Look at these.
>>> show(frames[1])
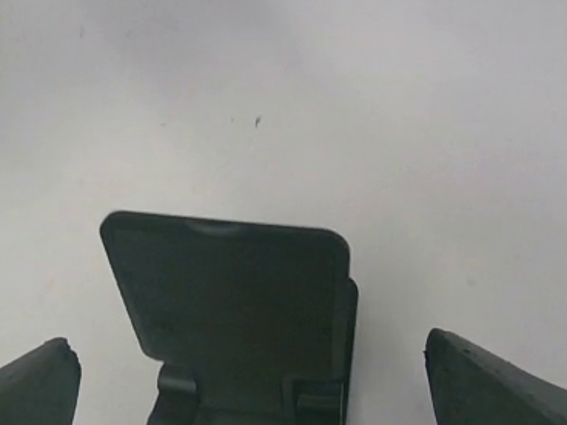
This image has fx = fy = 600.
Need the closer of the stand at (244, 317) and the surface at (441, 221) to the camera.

the stand at (244, 317)

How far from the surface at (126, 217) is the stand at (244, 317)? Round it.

5 cm

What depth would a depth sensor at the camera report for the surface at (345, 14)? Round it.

35 cm

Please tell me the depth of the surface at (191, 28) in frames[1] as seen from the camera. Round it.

36 cm

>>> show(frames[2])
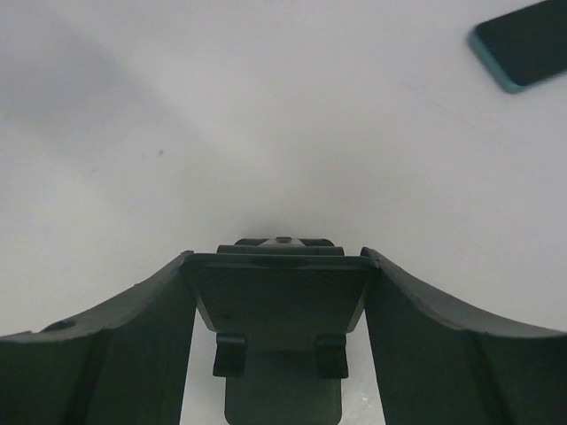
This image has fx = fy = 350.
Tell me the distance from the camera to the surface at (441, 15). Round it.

31 cm

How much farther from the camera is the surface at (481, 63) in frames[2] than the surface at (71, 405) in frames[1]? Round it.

16 cm

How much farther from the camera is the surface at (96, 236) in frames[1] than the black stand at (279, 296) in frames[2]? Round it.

17 cm

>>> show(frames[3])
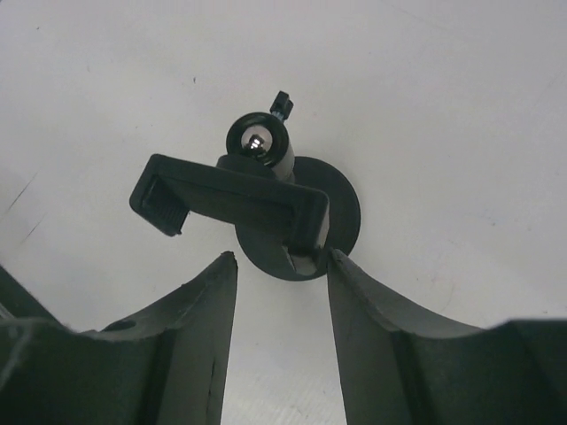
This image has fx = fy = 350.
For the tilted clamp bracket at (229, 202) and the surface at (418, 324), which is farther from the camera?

the tilted clamp bracket at (229, 202)

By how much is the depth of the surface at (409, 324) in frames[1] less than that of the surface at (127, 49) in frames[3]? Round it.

12 cm

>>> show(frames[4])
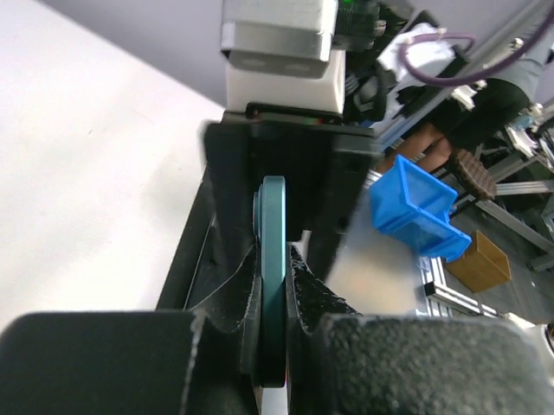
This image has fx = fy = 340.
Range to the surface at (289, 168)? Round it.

19 cm

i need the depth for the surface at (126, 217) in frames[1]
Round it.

16 cm

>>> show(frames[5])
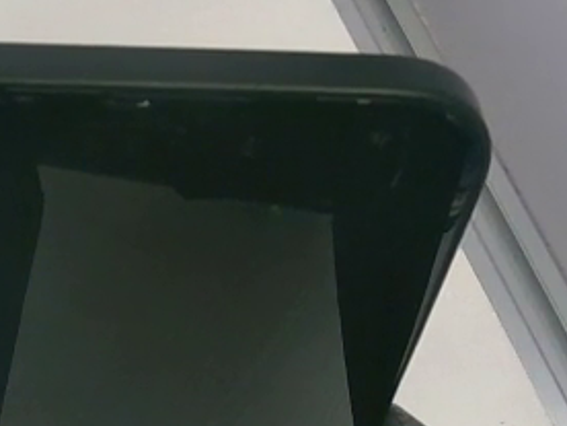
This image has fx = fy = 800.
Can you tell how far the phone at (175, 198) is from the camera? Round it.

9 cm

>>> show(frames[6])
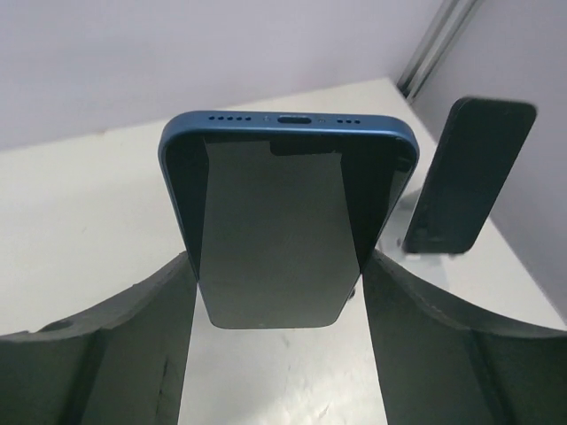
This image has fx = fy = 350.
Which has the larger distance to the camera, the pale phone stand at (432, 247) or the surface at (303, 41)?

the surface at (303, 41)

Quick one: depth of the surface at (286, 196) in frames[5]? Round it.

9 cm

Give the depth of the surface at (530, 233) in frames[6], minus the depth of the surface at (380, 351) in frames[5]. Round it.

31 cm

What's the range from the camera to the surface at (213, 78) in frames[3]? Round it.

36 cm

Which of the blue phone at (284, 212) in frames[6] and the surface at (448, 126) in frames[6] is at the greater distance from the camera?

the surface at (448, 126) in frames[6]

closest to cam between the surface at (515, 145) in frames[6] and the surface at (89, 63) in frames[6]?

the surface at (515, 145) in frames[6]

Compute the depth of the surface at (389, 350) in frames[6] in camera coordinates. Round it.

11 cm

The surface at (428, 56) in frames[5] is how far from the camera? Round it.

37 cm

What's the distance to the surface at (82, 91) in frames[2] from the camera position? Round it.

28 cm

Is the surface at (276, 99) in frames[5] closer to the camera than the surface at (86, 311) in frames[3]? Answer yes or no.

yes

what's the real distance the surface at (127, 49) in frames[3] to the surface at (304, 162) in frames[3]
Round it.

25 cm

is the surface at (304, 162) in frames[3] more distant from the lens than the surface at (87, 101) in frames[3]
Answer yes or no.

no

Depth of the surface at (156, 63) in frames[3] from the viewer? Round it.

37 cm

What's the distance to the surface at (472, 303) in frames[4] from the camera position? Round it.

80 cm

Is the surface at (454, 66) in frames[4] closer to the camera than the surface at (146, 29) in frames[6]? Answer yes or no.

no

